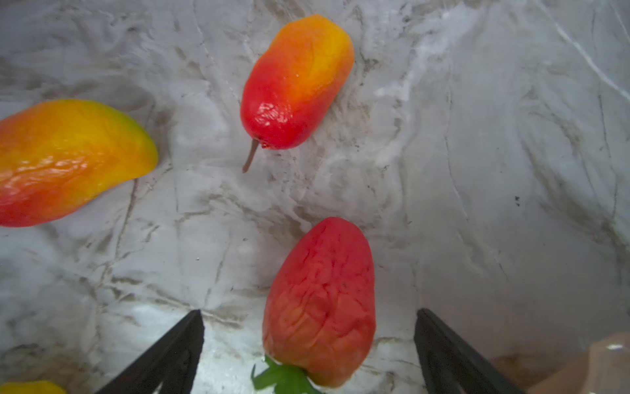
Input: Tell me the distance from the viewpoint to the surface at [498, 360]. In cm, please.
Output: 14.3 centimetres, roughly.
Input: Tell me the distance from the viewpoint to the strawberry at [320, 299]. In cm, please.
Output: 9.4 centimetres, roughly.
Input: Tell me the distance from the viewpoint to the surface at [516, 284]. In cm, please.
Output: 15.0 centimetres, roughly.
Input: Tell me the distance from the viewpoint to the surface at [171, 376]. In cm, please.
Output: 7.5 centimetres, roughly.
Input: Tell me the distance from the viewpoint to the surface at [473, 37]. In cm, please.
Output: 16.8 centimetres, roughly.
